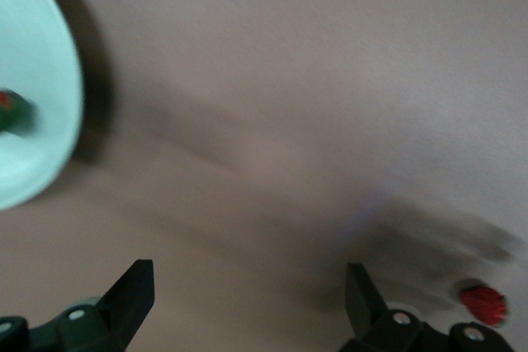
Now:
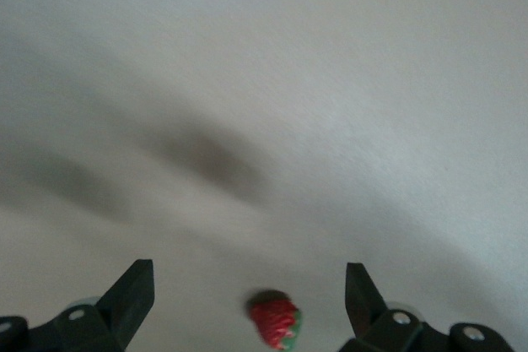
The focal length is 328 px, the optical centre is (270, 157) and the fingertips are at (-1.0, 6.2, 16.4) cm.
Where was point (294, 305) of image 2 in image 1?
[503, 296]
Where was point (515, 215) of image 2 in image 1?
out of view
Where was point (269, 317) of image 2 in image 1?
[484, 305]
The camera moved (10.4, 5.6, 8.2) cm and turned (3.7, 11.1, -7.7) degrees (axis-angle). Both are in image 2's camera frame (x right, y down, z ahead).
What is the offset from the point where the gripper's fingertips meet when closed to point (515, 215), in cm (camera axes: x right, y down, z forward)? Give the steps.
Same point in image 1: out of view, so can't triangulate
Depth by eye ≈ 25.1 cm
Right of the camera ≈ 19.0 cm
Down from the camera ≈ 4.5 cm
From the fingertips = (right, down, depth) − fingertips = (19.0, 4.5, 25.1) − (-1.0, 6.2, 16.4) = (20.0, -1.7, 8.7) cm
Between the fingers? no
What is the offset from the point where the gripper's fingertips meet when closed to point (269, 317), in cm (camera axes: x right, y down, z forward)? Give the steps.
Same point in image 1: (484, 305)
Lens distortion: small
Corrected for the turn = (484, 305) rotated by (-3.7, -11.1, 7.7) degrees = (387, 338)
Shift in x = 387 − 269 = 118 px
Pixels from centre = 387 − 270 = 117 px
Depth = (focal length × move right − pixels from centre × move ahead) / shift = (328 × 10.4 − 117 × 8.2) / 118 = (3411.2 − 959.4) / 118 = 2451.8 / 118 = 20.8 cm
Right of the camera = (x − centre x) × depth / focal length = (269 − 270) × 20.8 / 328 = -0.1 cm
Down from the camera = (y − centre y) × depth / focal length = (317 − 157) × 20.8 / 328 = 10.1 cm
From the fingertips = (right, down, depth) − fingertips = (-0.1, 10.1, 20.8) − (-1.0, 6.2, 16.4) = (0.9, 3.9, 4.4) cm
Between the fingers? no
